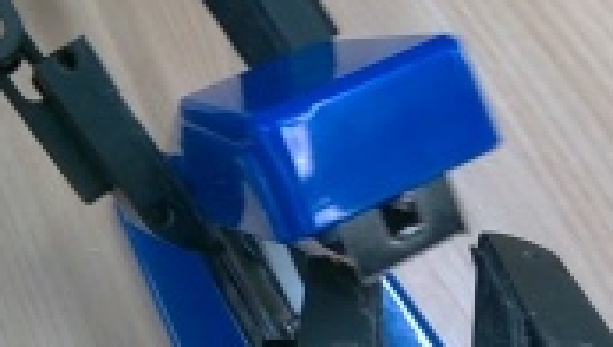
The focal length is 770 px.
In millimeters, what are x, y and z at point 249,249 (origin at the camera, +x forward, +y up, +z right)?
(159, -16, -11)

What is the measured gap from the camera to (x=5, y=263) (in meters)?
0.196

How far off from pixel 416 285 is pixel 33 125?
0.101 m

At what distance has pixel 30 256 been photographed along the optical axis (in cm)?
19.6

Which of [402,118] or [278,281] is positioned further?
[278,281]

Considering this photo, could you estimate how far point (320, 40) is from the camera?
135mm

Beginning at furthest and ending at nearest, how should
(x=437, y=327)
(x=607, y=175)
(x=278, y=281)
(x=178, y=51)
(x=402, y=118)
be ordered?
(x=178, y=51)
(x=607, y=175)
(x=437, y=327)
(x=278, y=281)
(x=402, y=118)

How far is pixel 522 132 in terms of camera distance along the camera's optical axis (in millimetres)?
213

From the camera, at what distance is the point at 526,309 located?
7.7cm

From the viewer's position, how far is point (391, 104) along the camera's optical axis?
0.085 m

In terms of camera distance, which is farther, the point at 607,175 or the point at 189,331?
the point at 607,175

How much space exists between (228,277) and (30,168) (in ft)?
0.252

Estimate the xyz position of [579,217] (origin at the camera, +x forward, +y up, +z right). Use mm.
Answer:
(199, -12, 72)

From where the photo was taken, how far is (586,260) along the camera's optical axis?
0.633ft

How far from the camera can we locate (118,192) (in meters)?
0.130

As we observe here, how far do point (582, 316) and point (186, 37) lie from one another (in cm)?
17.6

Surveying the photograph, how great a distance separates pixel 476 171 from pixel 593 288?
0.144 ft

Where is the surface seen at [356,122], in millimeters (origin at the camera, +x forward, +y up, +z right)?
(85, 5, 6)

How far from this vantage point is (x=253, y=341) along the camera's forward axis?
0.527 ft

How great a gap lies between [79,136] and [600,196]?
0.455 ft

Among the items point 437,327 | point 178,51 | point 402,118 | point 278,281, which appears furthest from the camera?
point 178,51
